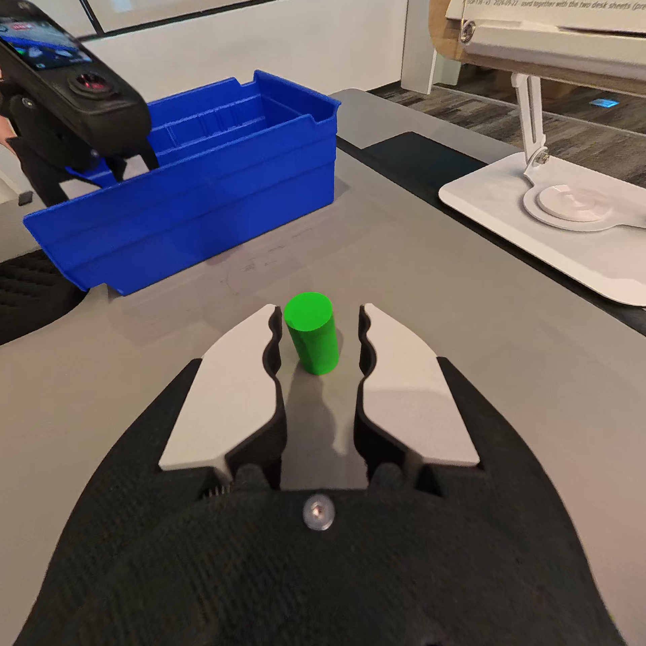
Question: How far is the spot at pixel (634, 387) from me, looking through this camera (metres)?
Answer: ~0.176 m

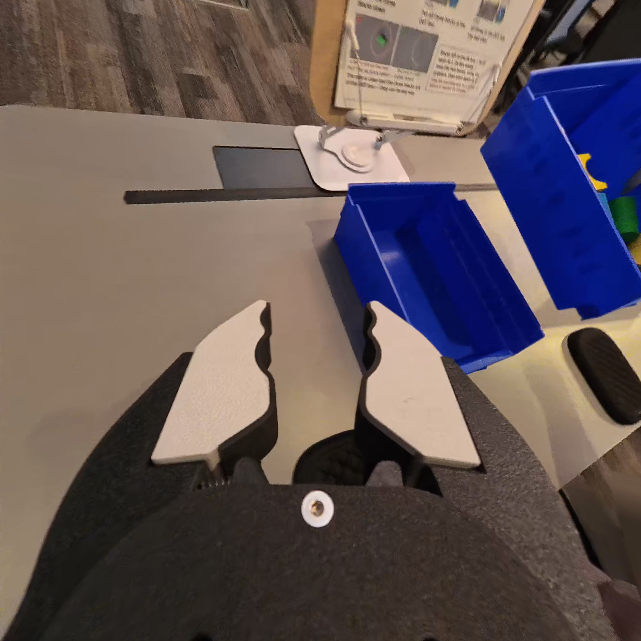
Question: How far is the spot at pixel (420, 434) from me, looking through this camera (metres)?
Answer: ~0.067 m

